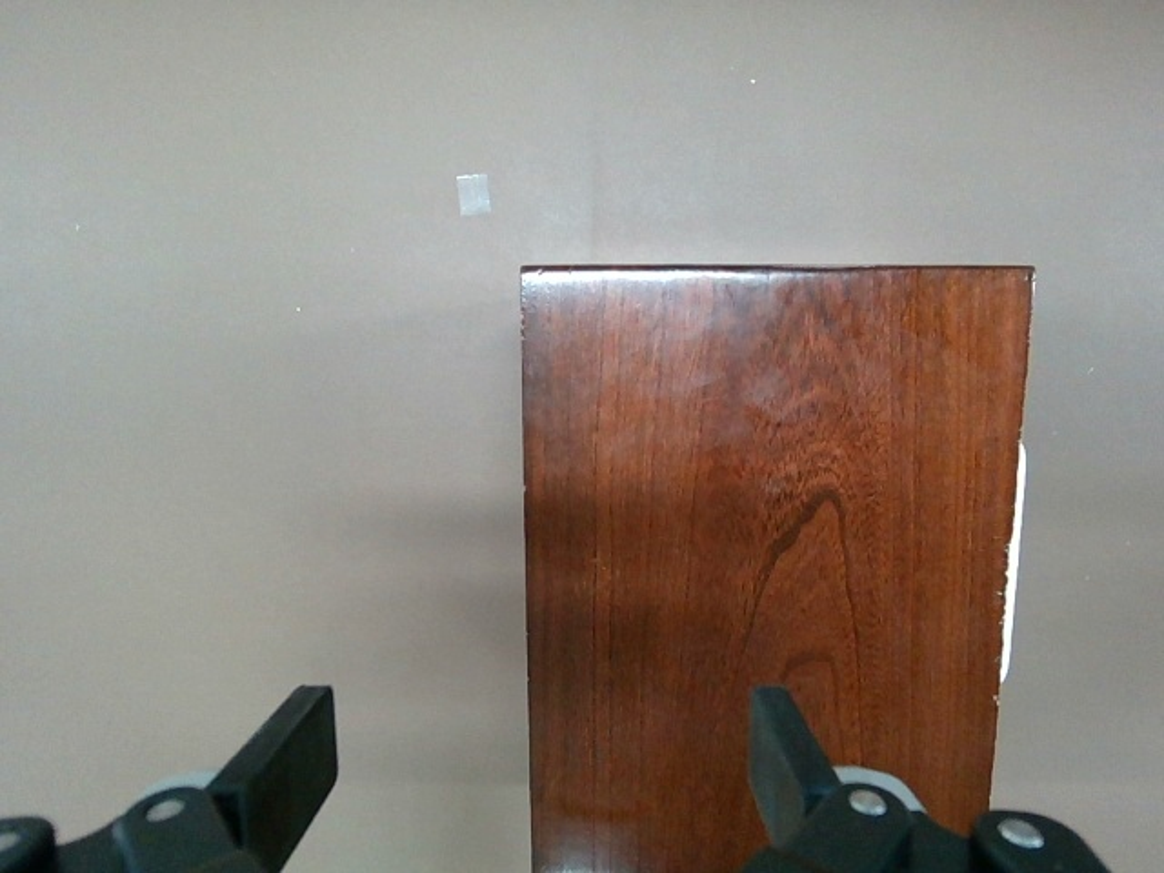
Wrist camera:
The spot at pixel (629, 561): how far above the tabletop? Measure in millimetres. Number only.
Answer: 211
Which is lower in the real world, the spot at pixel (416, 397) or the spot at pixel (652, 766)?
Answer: spot at pixel (416, 397)
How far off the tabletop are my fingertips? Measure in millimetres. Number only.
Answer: 414
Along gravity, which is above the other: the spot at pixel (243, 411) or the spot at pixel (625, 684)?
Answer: spot at pixel (625, 684)
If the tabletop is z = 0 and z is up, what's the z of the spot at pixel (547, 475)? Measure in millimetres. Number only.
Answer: 211
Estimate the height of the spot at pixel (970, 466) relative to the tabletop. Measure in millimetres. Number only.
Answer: 212
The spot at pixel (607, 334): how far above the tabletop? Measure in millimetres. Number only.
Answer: 210
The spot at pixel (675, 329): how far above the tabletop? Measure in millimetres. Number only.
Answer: 210
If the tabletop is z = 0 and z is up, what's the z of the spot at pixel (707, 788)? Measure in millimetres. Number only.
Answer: 211
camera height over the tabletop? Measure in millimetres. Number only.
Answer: 567
